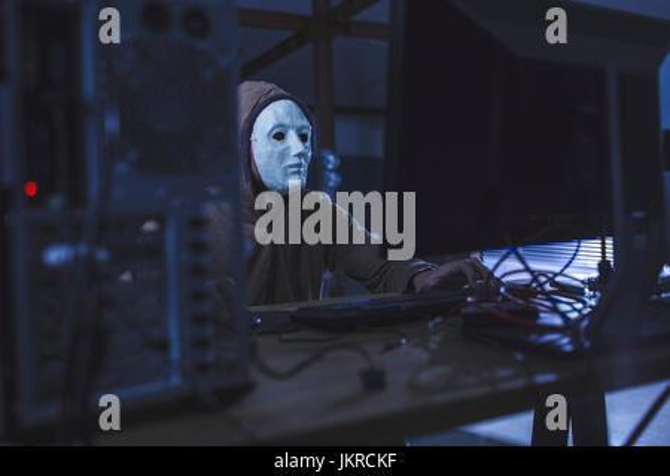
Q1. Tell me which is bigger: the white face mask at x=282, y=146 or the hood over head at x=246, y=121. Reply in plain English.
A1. The hood over head is bigger.

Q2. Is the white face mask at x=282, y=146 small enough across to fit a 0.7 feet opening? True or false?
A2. True.

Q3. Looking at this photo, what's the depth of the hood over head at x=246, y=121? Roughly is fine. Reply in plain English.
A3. It's roughly 7 feet from the lens.

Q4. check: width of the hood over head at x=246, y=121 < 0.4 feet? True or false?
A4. False.

